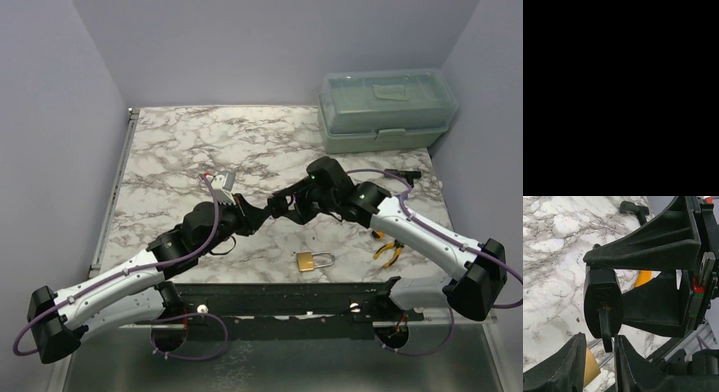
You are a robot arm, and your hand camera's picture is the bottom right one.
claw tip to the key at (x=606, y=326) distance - 1.0 cm
